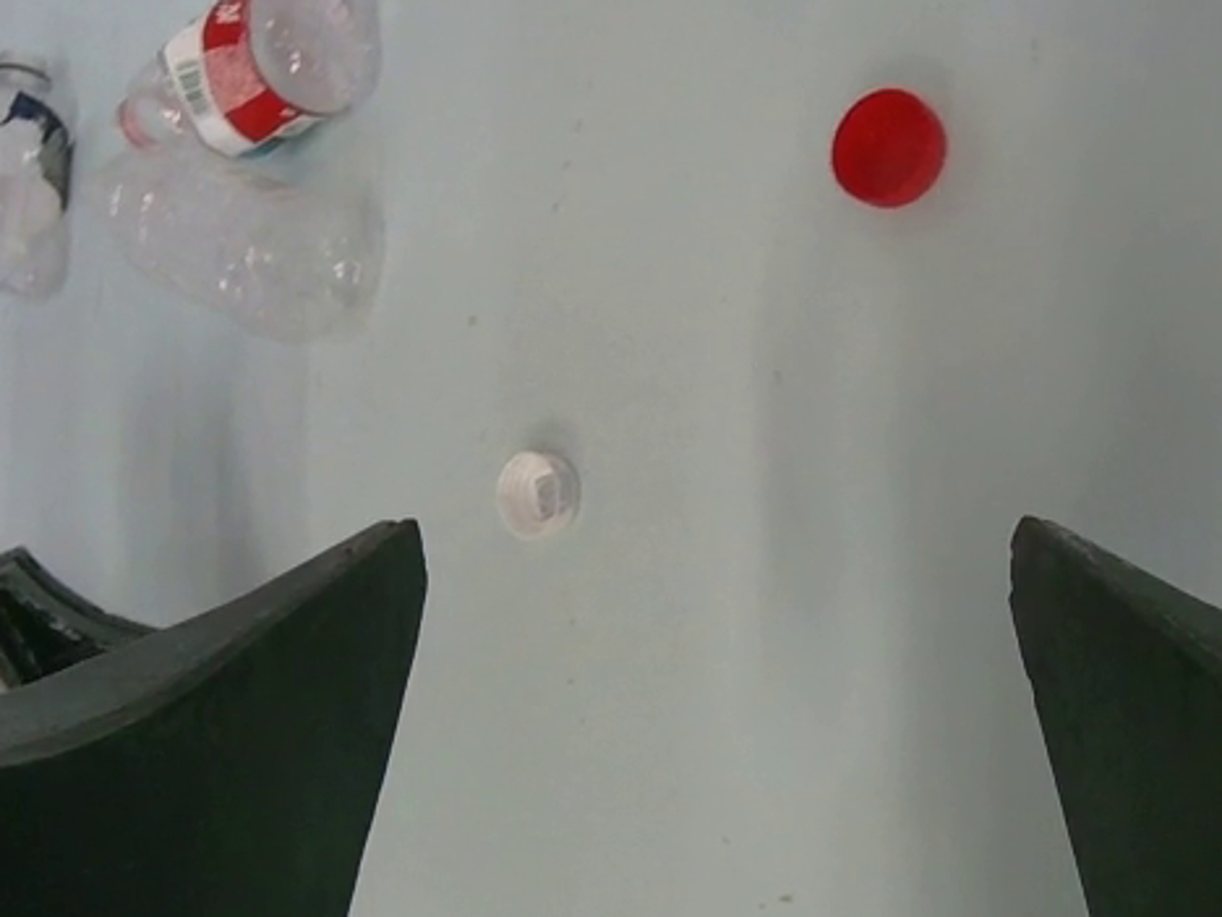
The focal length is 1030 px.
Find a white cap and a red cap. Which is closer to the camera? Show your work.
White cap: at (539, 492), depth ~ 36.8 cm
Red cap: at (894, 139), depth ~ 28.3 cm
Comparison: 28.3 < 36.8
Answer: red cap
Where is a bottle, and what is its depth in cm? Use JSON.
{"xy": [6, 184], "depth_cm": 60.9}
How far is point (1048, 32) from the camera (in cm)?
27.2
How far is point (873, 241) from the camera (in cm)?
29.8
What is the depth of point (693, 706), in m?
0.322
